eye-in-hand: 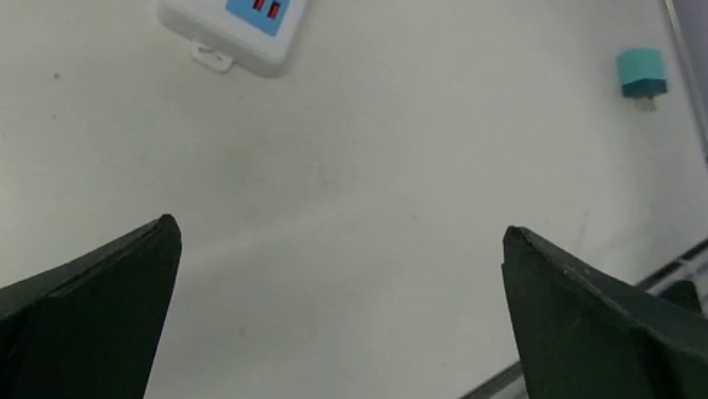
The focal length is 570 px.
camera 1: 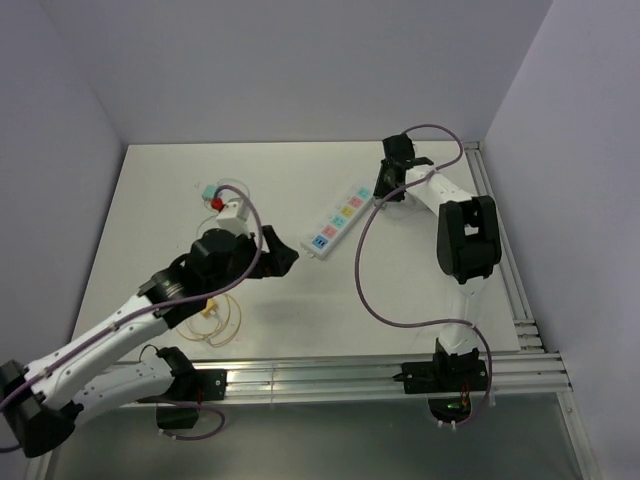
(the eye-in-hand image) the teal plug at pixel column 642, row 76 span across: 4.2 cm
